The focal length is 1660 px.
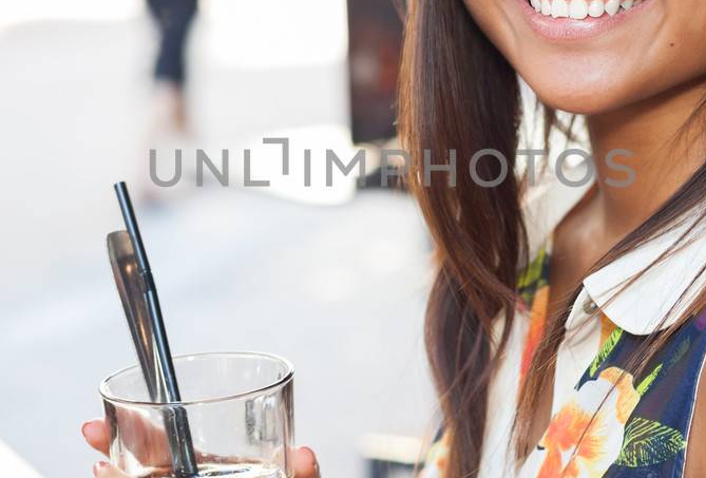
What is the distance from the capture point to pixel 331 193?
637 centimetres

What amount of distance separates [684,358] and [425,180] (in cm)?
50

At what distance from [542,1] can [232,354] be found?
401 millimetres

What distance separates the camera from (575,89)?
139 cm

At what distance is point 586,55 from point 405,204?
4396mm

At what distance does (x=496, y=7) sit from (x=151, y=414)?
0.50 metres

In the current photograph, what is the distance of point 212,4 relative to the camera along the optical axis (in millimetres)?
12598

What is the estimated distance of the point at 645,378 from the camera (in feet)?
4.17

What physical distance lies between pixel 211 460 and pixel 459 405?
490 millimetres

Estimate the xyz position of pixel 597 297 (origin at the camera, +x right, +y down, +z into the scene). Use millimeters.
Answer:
(199, 47, 1349)

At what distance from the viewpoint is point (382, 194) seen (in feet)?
11.4

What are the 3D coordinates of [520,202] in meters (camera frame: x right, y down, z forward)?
(0.17, -0.04, 1.73)

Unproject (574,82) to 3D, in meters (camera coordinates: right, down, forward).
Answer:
(0.19, -0.13, 1.39)

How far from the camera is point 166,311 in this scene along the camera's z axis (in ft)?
17.7

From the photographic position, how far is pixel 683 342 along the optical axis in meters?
1.25

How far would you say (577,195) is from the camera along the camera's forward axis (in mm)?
1826

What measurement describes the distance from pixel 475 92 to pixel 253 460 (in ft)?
1.95

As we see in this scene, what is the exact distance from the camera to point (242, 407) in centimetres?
120
